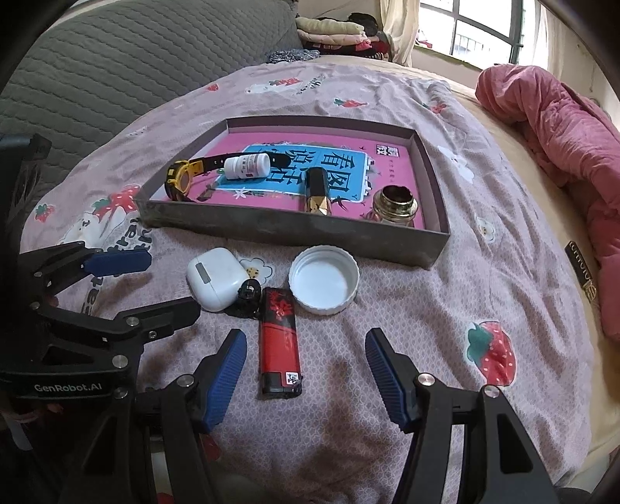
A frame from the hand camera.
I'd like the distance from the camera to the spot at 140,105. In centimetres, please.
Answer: Close to 48.1 centimetres.
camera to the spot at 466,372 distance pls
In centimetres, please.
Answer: It's about 12.3 centimetres away.
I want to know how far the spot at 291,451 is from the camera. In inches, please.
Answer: Its depth is about 4.4 inches.
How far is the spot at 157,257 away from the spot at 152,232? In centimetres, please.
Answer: 3.4 centimetres
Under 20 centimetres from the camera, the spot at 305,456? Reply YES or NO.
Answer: YES
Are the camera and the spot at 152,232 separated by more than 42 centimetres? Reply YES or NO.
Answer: NO
